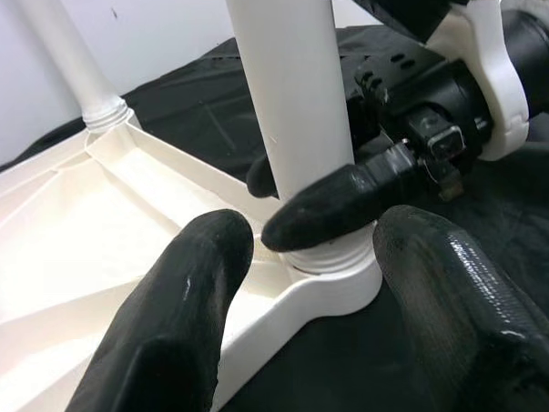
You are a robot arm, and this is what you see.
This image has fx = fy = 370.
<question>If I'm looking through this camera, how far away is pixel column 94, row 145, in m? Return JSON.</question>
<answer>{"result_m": 0.351}</answer>
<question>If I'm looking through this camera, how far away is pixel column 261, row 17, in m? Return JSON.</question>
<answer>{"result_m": 0.128}</answer>
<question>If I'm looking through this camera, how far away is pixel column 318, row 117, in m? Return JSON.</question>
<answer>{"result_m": 0.144}</answer>
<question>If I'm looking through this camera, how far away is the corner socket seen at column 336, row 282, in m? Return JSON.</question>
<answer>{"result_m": 0.176}</answer>
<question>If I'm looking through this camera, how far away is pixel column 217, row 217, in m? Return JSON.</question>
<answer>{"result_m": 0.095}</answer>
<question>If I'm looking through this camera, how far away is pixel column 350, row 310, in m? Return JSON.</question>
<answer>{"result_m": 0.186}</answer>
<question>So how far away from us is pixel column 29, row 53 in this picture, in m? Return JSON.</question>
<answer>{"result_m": 0.454}</answer>
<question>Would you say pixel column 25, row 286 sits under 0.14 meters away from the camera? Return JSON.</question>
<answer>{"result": false}</answer>
